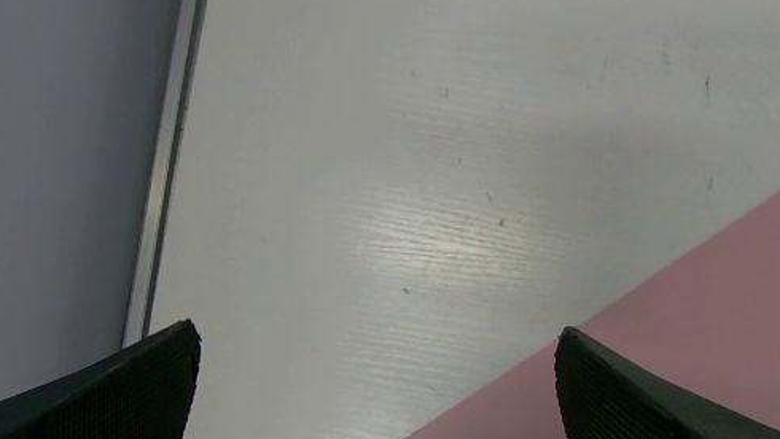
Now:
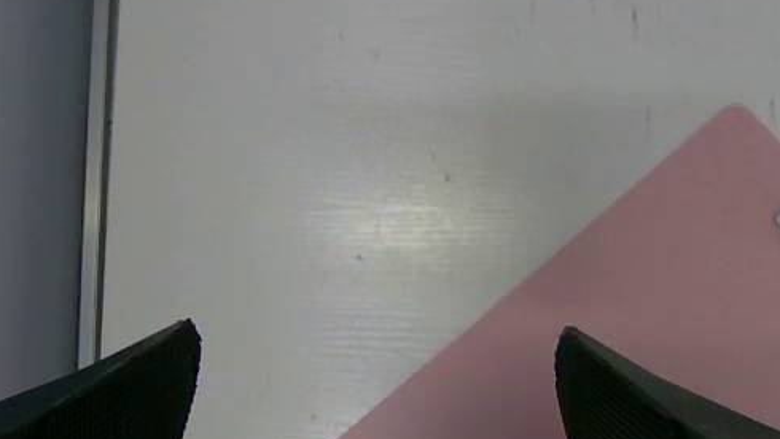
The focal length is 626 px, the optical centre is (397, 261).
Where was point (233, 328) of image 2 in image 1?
[274, 343]
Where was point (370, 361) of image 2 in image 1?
[403, 394]
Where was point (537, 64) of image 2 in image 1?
[603, 120]
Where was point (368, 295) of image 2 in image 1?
[410, 328]
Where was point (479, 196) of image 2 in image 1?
[531, 244]
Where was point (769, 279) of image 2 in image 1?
out of view
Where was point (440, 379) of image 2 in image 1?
[471, 420]
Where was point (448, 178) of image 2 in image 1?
[501, 223]
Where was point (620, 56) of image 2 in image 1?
[688, 121]
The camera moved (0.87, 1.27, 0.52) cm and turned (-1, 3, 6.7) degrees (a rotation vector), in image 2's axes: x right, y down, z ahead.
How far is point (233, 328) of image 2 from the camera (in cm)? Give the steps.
Match in image 1: (274, 343)
Lens distortion: small
Without the rotation = (274, 343) rotated by (1, -3, -6.7) degrees = (250, 349)
Shift in y = 349 - 328 = 21 px
Pixels from centre = 349 - 261 = 88 px
Depth = (focal length · move down - pixels from centre · move ahead) / shift = (626 · 1.27 - 88 · 0.52) / 21 = (795.02 - 45.76) / 21 = 749.26 / 21 = 35.7 cm
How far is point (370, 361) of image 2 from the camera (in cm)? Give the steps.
Match in image 1: (403, 394)
Lens distortion: small
Without the rotation = (403, 394) rotated by (1, -3, -6.7) degrees = (385, 383)
Shift in y = 383 - 361 = 22 px
Pixels from centre = 383 - 261 = 122 px
Depth = (focal length · move down - pixels from centre · move ahead) / shift = (626 · 1.27 - 122 · 0.52) / 22 = (795.02 - 63.44) / 22 = 731.58 / 22 = 33.3 cm
